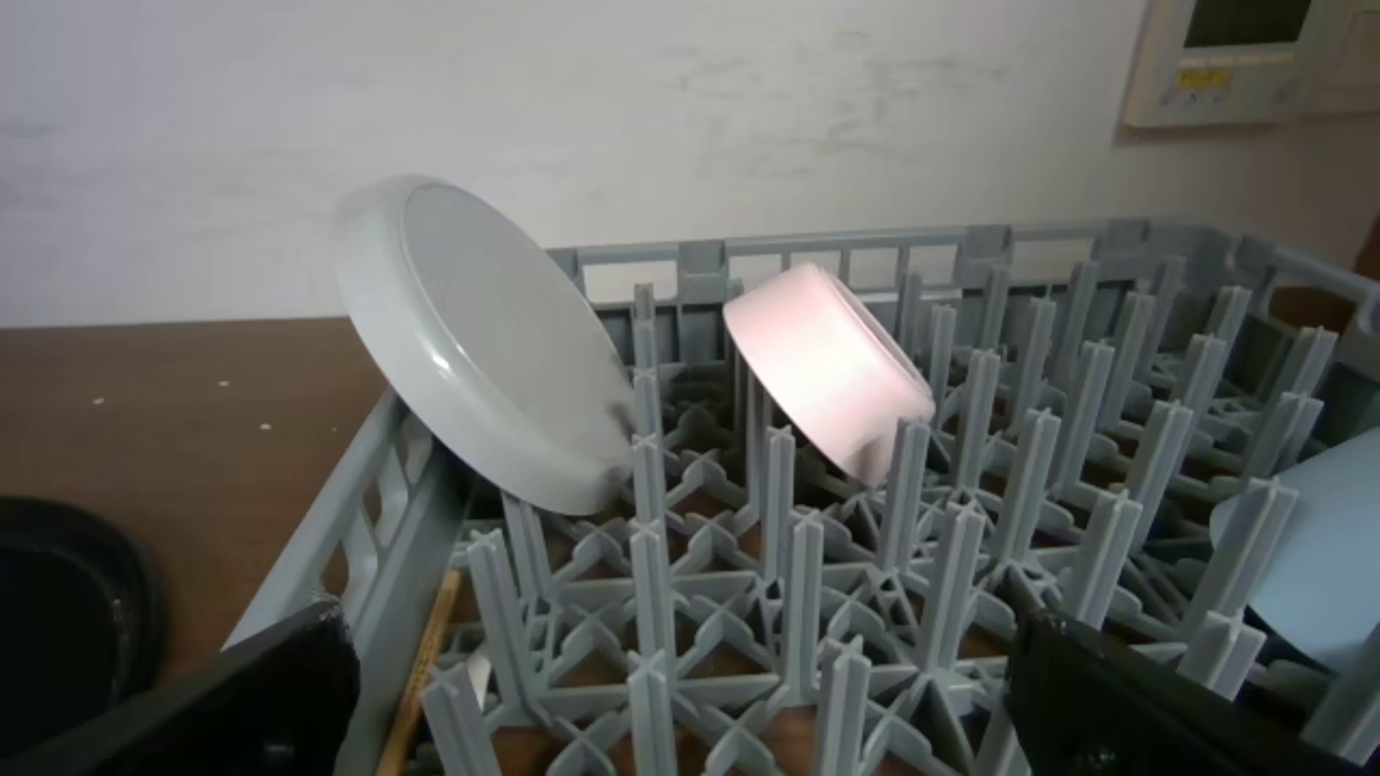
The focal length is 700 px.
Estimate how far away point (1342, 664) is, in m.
0.242
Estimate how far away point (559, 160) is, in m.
0.572
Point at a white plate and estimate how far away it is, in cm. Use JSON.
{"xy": [481, 330], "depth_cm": 28.0}
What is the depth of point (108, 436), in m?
0.470
